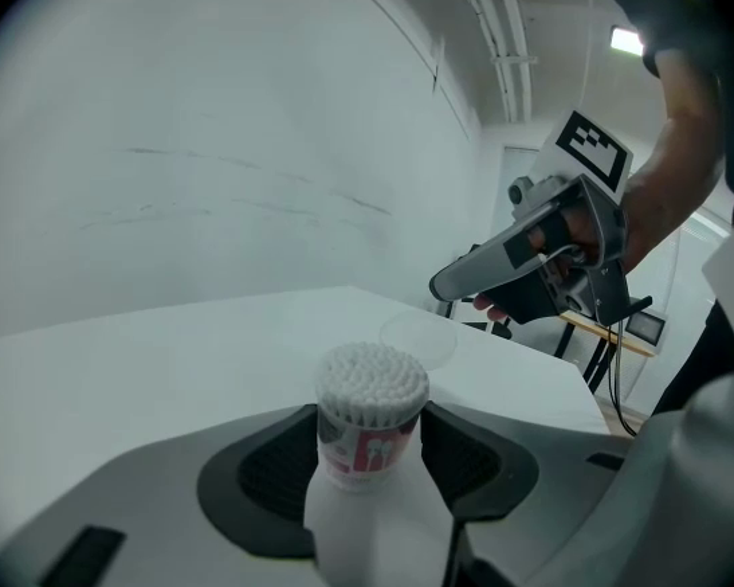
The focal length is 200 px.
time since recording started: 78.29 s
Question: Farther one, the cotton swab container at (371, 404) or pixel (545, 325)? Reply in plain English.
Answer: It's pixel (545, 325).

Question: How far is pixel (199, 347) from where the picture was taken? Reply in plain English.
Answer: It's about 7.9 inches away.

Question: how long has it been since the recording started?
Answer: it's been 78.29 s since the recording started.

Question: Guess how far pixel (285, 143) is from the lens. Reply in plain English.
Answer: Roughly 20.3 inches.

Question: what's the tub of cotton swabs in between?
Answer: it's between the two black fingers of the gripper.

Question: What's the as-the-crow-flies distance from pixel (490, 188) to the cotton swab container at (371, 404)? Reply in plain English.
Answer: Roughly 106.1 inches in a straight line.

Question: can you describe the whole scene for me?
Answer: a gripper is holding a small tub packed with white cotton swabs in front of a white table. on the right, someone's hand is holding another gray handheld gripper with a black and white square marker on it. the walls are pale, and there's a desk with a screen in the background.

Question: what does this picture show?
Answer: it shows a gripper's black-tipped fingers holding a tub of cotton swabs by a white table, while a person holds another gripper device nearby.

